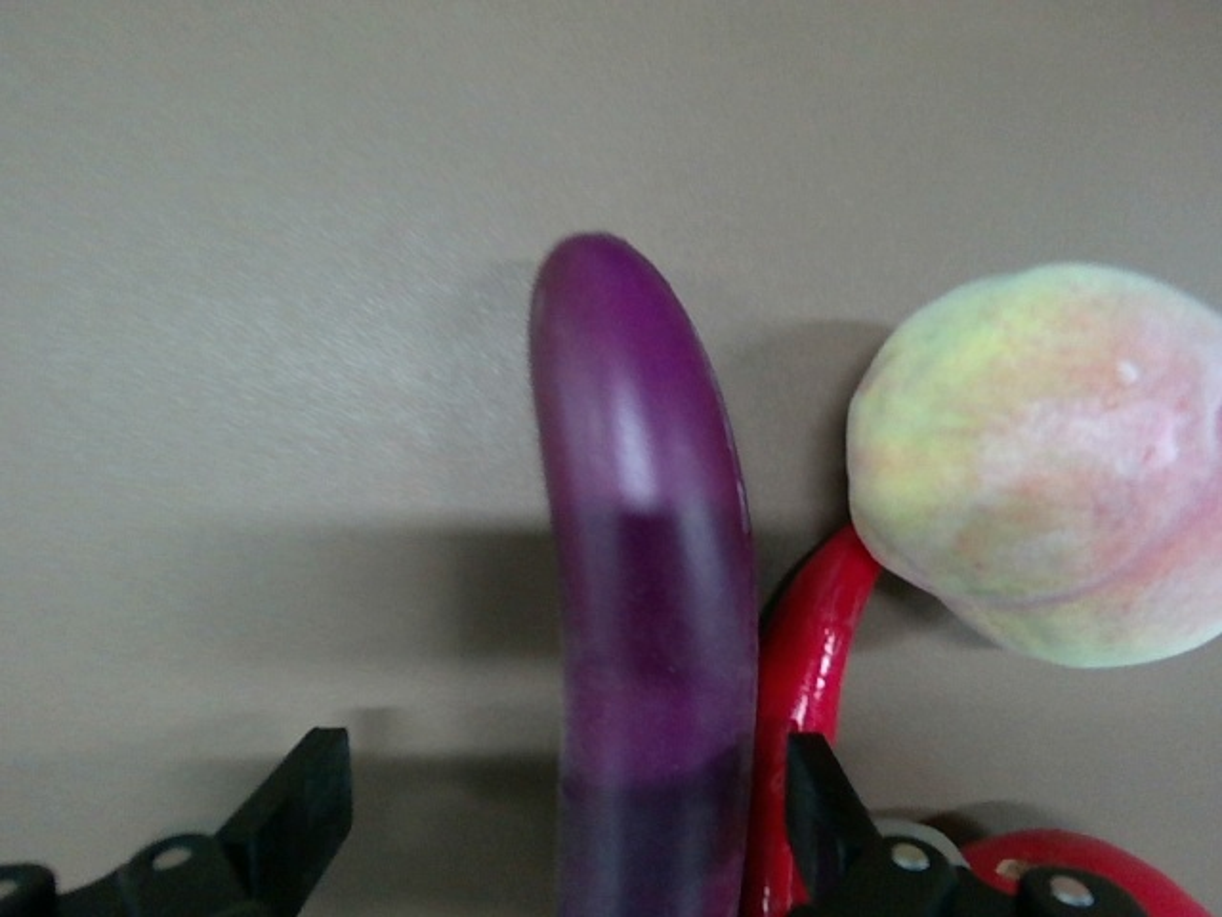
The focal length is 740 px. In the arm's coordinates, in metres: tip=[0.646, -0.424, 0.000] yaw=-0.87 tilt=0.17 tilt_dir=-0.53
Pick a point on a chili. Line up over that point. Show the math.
Chili: at (802, 705)
Spot straight below the gripper: (570, 746)
Gap right in the image ≈ 0.049 m
Gap up in the image ≈ 0.011 m
Image right, in the arm's axes = (cos(yaw), sin(yaw)) = (cos(-0.87), sin(-0.87)) = (0.645, -0.764)
Image up, in the arm's axes = (-sin(yaw), cos(yaw)) = (0.764, 0.645)
Move = gap right × image right + gap up × image up = 0.049 × (0.645, -0.764) + 0.011 × (0.764, 0.645) = (0.040, -0.030) m
Target = tip + move = (0.646, -0.424) + (0.040, -0.030) = (0.686, -0.454) m
Length of the move = √(0.040² + (-0.030)²) = 0.050 m
Lined up to begin with (within 0.02 m)? 0.050 ≥ 0.02, so no
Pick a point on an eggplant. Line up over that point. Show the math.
Eggplant: at (640, 633)
Spot straight below the gripper: (570, 746)
Gap right in the image ≈ 0.009 m
Gap up in the image ≈ 0.034 m
Image right, in the arm's axes = (cos(yaw), sin(yaw)) = (cos(-0.87), sin(-0.87)) = (0.645, -0.764)
Image up, in the arm's axes = (-sin(yaw), cos(yaw)) = (0.764, 0.645)
Move = gap right × image right + gap up × image up = 0.009 × (0.645, -0.764) + 0.034 × (0.764, 0.645) = (0.032, 0.015) m
Target = tip + move = (0.646, -0.424) + (0.032, 0.015) = (0.678, -0.409) m
Length of the move = √(0.032² + 0.015²) = 0.035 m
Lined up to begin with (within 0.02 m)? 0.035 ≥ 0.02, so no
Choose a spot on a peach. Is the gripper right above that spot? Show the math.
Peach: at (1041, 470)
Spot straight below the gripper: (570, 746)
Gap right in the image ≈ 0.072 m
Gap up in the image ≈ 0.062 m
Image right, in the arm's axes = (cos(yaw), sin(yaw)) = (cos(-0.87), sin(-0.87)) = (0.645, -0.764)
Image up, in the arm's axes = (-sin(yaw), cos(yaw)) = (0.764, 0.645)
Move = gap right × image right + gap up × image up = 0.072 × (0.645, -0.764) + 0.062 × (0.764, 0.645) = (0.094, -0.015) m
Target = tip + move = (0.646, -0.424) + (0.094, -0.015) = (0.740, -0.439) m
Length of the move = √(0.094² + (-0.015)²) = 0.095 m
Lined up (within 0.02 m)? 0.095 ≥ 0.02, so no
